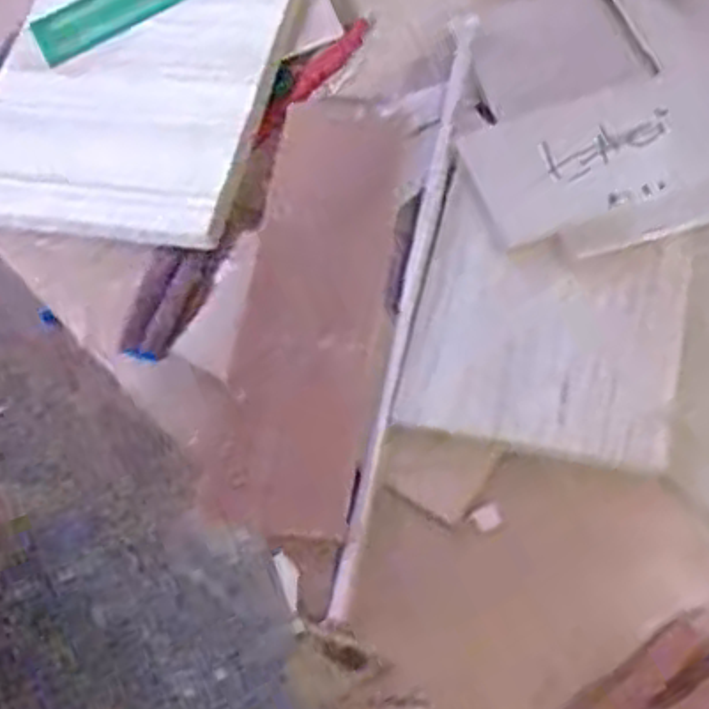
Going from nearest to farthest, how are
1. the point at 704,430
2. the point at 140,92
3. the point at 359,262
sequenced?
the point at 704,430, the point at 359,262, the point at 140,92

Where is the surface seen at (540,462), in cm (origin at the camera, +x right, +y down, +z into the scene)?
(9.9, 5.7, 54.4)

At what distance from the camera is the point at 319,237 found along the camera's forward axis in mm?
611

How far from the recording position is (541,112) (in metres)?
0.61

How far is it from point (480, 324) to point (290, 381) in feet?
0.36

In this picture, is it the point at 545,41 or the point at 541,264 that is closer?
the point at 541,264

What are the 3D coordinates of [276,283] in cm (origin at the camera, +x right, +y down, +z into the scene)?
(-4.6, -4.2, 60.4)

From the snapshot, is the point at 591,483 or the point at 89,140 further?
the point at 89,140

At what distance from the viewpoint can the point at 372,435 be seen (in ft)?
1.81

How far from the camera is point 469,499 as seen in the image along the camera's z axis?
1.803ft

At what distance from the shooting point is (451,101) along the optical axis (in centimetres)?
64.5

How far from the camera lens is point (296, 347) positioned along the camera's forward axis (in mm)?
587

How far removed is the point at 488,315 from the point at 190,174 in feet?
0.68

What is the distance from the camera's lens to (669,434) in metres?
0.54

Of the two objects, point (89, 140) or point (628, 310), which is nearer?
point (628, 310)

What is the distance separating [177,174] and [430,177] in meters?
0.15

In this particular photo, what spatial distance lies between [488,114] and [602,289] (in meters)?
0.14

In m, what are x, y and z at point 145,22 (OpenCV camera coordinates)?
(-0.141, -0.226, 0.693)

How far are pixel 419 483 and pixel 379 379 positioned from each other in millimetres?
62

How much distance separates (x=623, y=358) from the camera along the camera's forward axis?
1.785ft

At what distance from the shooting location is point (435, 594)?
55.0cm

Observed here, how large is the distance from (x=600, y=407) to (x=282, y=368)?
17.8 cm

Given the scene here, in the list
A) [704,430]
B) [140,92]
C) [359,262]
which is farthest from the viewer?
[140,92]
